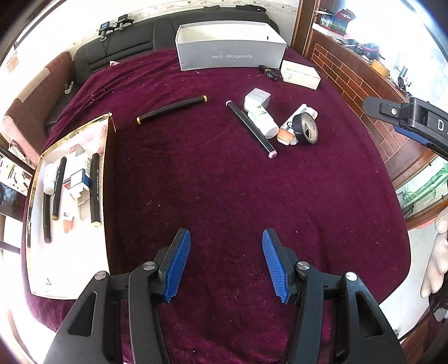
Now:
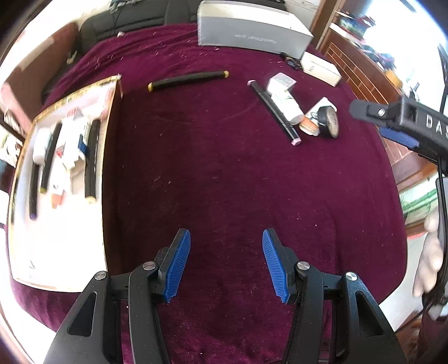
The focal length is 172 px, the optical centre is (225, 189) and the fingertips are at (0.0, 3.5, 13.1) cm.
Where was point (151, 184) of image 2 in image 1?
[145, 208]
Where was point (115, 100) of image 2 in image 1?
[109, 136]
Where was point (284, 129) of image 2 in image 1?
[261, 144]
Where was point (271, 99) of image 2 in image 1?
[248, 117]
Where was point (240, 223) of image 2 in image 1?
[222, 236]
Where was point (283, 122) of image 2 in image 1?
[259, 138]
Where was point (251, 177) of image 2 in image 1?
[231, 194]
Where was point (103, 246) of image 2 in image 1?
[107, 259]
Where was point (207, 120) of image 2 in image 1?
[190, 146]
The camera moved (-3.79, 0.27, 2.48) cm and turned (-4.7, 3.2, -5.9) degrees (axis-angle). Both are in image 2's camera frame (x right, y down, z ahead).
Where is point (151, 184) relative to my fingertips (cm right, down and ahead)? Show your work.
Match in image 1: (145, 208)
Lens distortion: too large to triangulate
Estimated depth ≈ 19.1 cm
Right of the camera ≈ -8.7 cm
Down from the camera ≈ -0.6 cm
Offset = (right, down, depth) − fingertips = (-8.7, -0.6, 19.1) − (0.0, 3.5, 13.1) = (-8.7, -4.1, 6.0) cm
Would closing now pinch that exact spot? no
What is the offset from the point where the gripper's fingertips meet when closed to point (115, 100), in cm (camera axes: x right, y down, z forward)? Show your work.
Match in image 1: (109, 136)
Lens distortion: large, but it has little effect on this depth
With the camera's turn undone = (109, 136) rotated by (4.7, -3.2, 5.9) degrees = (98, 104)
Disparity in x = 98 − 115 = -17 px
Pixels from centre = 98 − 225 = -127 px
Depth = (focal length × move right − pixels from centre × move ahead) / disparity = (172 × (-3.79) − (-127) × 2.48) / (-17) = (-651.88 − (-314.96)) / (-17) = -336.92 / (-17) = 19.8 cm
Right of the camera ≈ -16.8 cm
Down from the camera ≈ -13.6 cm
Offset = (right, down, depth) − fingertips = (-16.8, -13.6, 19.8) − (0.0, 3.5, 13.1) = (-16.8, -17.1, 6.7) cm
Would closing now pinch that exact spot? no
